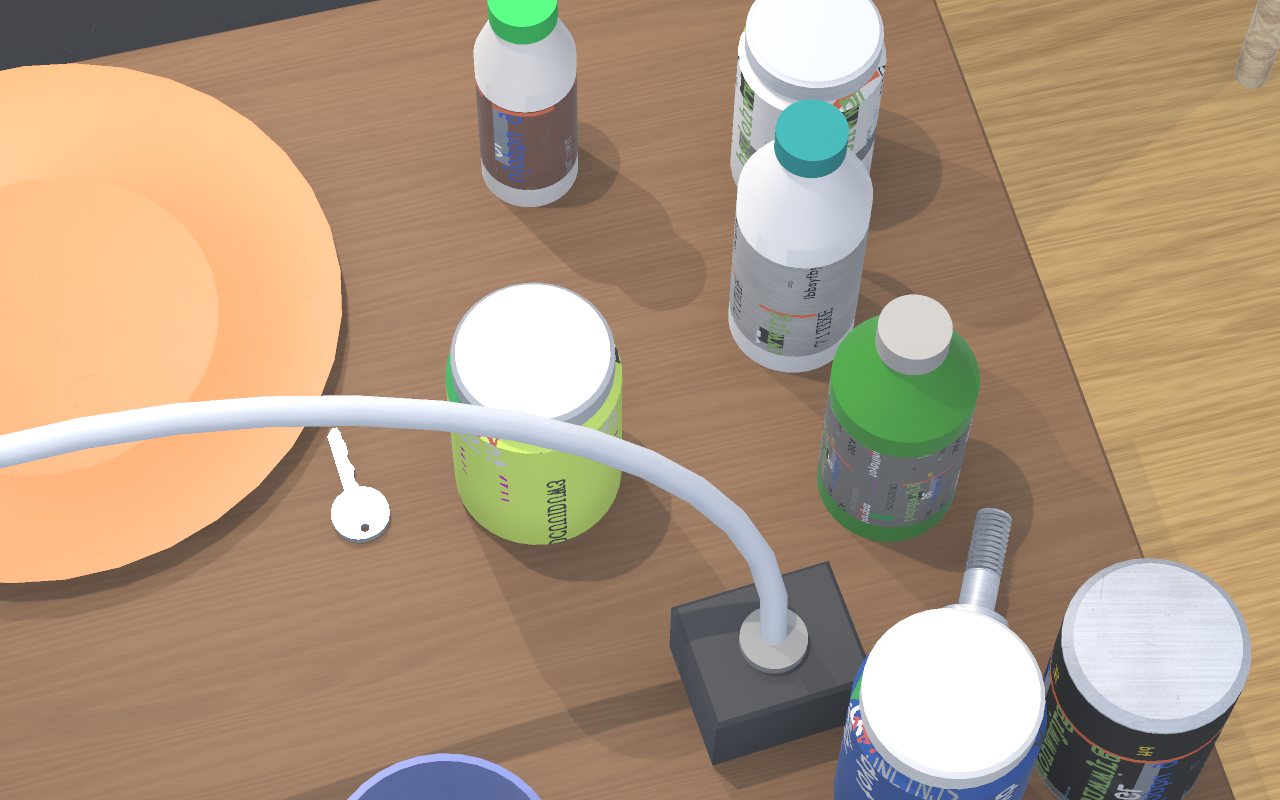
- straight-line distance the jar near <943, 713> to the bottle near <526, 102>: 34cm
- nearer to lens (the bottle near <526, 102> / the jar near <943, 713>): the jar
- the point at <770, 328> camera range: 127cm
